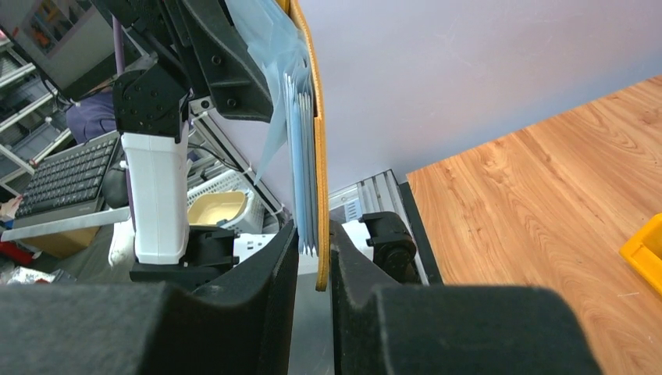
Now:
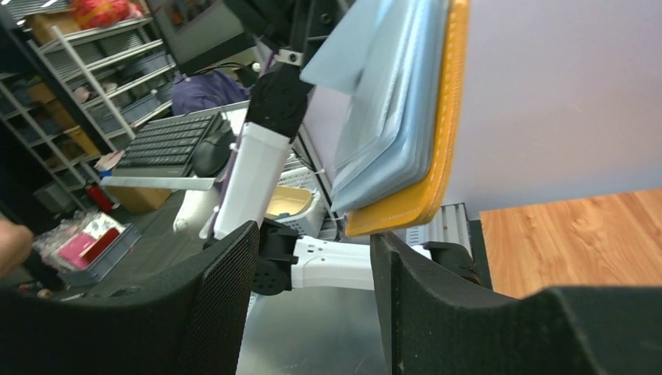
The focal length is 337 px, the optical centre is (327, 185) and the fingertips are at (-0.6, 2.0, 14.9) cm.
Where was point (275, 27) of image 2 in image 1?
[145, 25]
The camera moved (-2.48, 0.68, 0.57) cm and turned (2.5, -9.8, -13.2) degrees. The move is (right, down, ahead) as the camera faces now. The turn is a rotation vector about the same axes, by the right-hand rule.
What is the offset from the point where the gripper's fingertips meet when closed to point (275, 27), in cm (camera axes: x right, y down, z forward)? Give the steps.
Same point in image 1: (145, 25)
Lens distortion: too large to triangulate
Estimated depth: about 30.1 cm
Right of the camera = (x - centre x) * depth / focal length = (275 - 327) * 30.1 / 337 = -4.6 cm
Down from the camera = (y - centre y) * depth / focal length = (27 - 185) * 30.1 / 337 = -14.1 cm
Offset = (right, down, depth) - fingertips = (-4.6, -14.1, 30.1) - (-0.6, 2.0, 14.9) = (-4.0, -16.1, 15.2) cm
Would closing now pinch that exact spot? no
